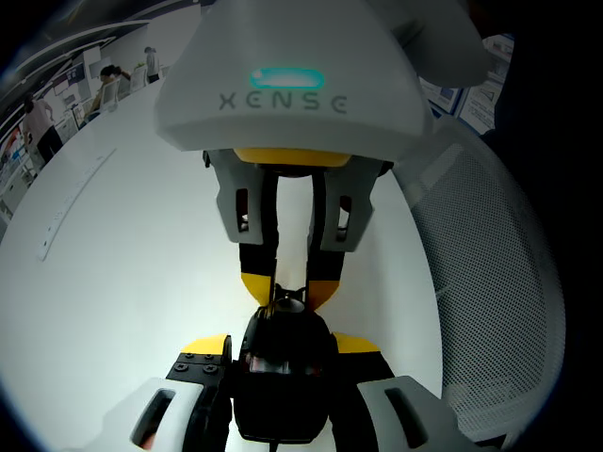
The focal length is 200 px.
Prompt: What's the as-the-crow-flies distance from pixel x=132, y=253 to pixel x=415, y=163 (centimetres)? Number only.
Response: 43.2

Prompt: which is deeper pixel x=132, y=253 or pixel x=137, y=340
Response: pixel x=132, y=253

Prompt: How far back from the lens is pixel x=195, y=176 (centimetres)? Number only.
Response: 24.5

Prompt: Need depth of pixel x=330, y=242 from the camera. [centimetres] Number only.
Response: 11.6

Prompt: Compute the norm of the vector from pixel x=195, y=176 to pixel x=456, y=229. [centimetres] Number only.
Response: 37.0

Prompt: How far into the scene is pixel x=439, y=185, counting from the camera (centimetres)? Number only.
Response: 24.3

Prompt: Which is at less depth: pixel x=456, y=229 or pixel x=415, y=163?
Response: pixel x=456, y=229

